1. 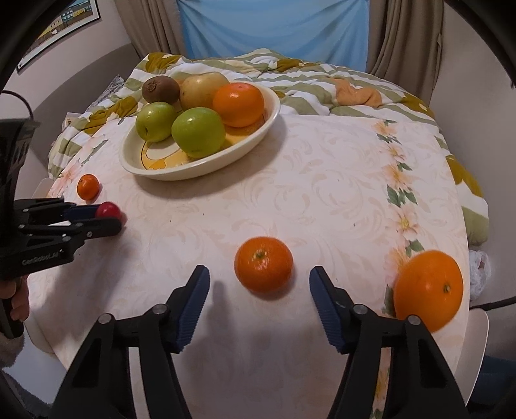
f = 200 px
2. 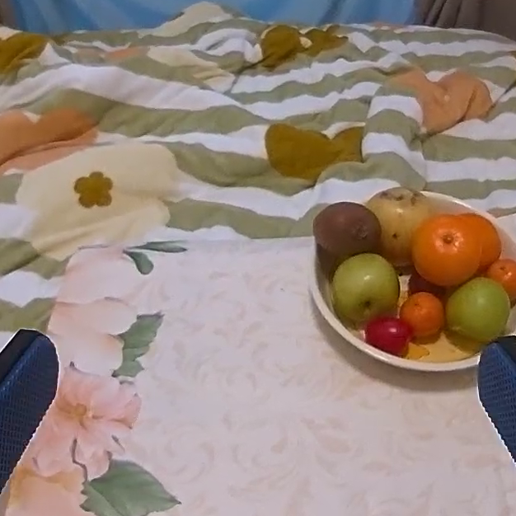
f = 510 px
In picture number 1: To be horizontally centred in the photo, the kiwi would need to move right.
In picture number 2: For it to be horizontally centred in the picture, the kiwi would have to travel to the left.
